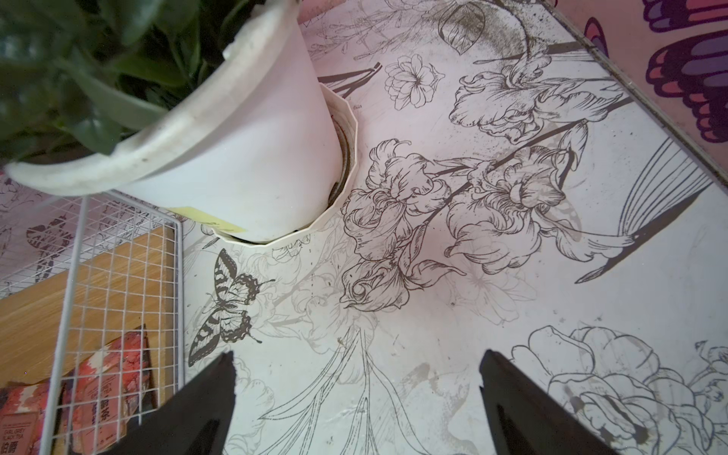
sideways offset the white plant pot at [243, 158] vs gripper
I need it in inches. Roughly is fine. 2 inches left
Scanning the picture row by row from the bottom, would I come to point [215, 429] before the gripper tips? yes
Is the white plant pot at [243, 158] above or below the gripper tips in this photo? above
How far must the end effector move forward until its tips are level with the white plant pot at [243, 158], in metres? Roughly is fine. 0.07 metres
